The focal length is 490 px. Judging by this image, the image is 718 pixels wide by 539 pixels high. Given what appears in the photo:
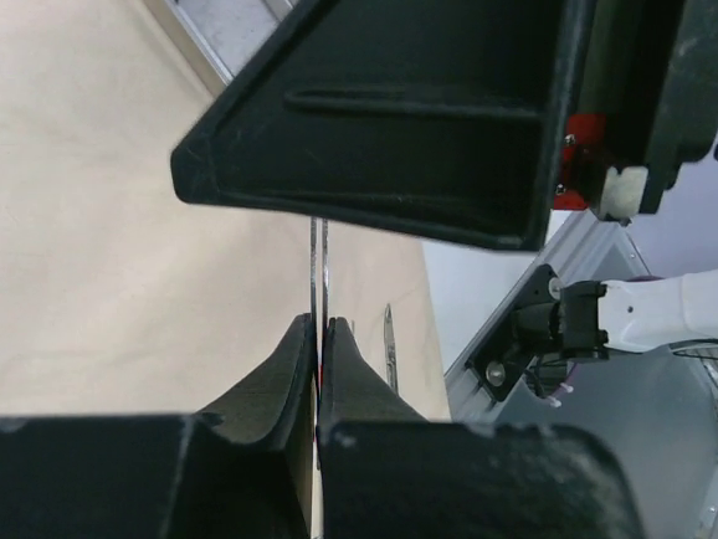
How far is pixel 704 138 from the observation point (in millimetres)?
87

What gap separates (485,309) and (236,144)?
1.755 ft

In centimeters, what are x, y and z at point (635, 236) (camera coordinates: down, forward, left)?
(-5.3, 79.7, -44.6)

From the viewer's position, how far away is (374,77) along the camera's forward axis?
0.314 ft

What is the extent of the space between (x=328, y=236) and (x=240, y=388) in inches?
16.39

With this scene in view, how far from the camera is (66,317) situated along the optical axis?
371mm

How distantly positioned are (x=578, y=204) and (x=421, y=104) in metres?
0.044

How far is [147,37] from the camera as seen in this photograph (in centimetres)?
43.7

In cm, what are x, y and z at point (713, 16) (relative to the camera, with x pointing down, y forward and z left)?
(-4.0, 7.8, -5.6)

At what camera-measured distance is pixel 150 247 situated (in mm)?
410

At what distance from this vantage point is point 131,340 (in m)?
0.391

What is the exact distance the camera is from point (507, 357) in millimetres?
596

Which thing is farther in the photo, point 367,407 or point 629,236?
point 629,236

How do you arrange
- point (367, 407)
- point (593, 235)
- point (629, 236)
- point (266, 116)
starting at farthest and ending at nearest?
1. point (629, 236)
2. point (593, 235)
3. point (266, 116)
4. point (367, 407)

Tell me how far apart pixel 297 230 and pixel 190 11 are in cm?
23.5

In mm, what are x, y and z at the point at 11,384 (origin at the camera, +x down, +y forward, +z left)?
(84, 346, 255)

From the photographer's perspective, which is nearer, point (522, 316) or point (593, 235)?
point (522, 316)

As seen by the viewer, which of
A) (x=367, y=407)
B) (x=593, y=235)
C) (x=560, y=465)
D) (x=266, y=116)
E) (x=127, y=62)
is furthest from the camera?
(x=593, y=235)

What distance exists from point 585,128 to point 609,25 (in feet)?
0.068

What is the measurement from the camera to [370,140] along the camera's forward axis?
101 millimetres

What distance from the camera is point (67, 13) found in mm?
405

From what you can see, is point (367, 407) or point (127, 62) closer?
point (367, 407)

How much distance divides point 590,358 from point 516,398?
0.126 meters
